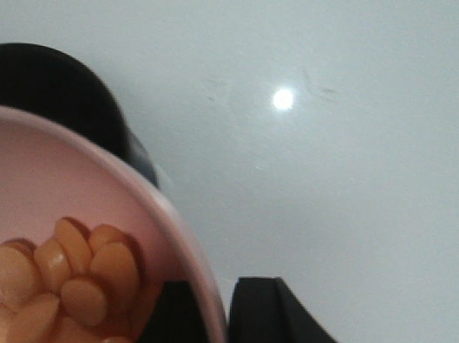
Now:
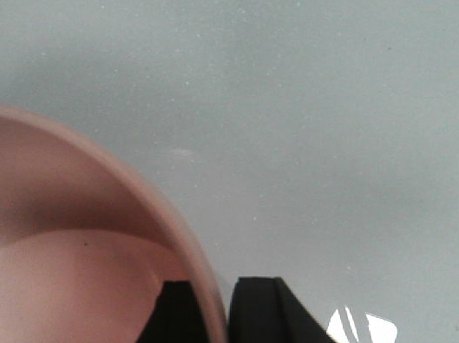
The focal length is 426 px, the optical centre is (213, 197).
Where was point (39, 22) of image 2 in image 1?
[339, 264]
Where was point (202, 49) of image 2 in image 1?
[457, 314]
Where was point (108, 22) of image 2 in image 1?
[389, 278]
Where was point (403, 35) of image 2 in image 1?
out of view
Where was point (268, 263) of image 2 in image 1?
out of view
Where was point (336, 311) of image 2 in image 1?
out of view
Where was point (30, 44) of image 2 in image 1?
[330, 276]
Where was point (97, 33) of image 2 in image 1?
[381, 282]
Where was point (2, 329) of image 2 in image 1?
out of view
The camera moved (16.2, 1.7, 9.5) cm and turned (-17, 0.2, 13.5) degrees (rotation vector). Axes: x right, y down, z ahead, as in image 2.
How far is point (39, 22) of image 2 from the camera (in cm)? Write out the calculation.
In image 1: (339, 264)
Lens distortion: small
Without the rotation = (339, 264) rotated by (17, -0.2, -13.5) degrees = (336, 106)
Parallax in x = 336 - 39 = 297 px
Pixels from centre = 336 - 213 = 123 px
Depth = (focal length * move right - pixels from centre * move ahead) / parallax = (426 * 16.2 - 123 * 9.5) / 297 = (6901.2 - 1168.5) / 297 = 5732.7 / 297 = 19.3 cm
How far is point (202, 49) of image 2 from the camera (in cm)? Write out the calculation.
In image 1: (457, 314)
Lens distortion: small
Without the rotation = (457, 314) rotated by (17, -0.2, -13.5) degrees = (457, 128)
Parallax in x = 457 - 202 = 255 px
Pixels from centre = 457 - 213 = 244 px
Depth = (focal length * move right - pixels from centre * move ahead) / parallax = (426 * 16.2 - 244 * 9.5) / 255 = (6901.2 - 2318) / 255 = 4583.2 / 255 = 18.0 cm
